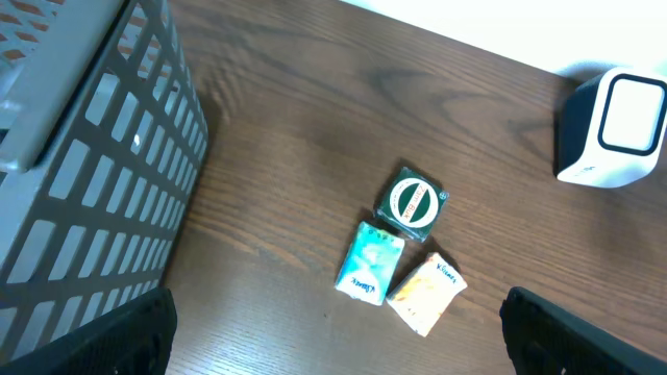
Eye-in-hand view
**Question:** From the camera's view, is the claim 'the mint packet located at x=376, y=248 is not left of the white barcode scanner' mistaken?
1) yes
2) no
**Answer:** 1

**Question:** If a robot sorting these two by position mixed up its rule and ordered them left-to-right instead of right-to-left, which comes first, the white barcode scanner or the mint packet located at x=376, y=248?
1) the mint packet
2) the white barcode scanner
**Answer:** 1

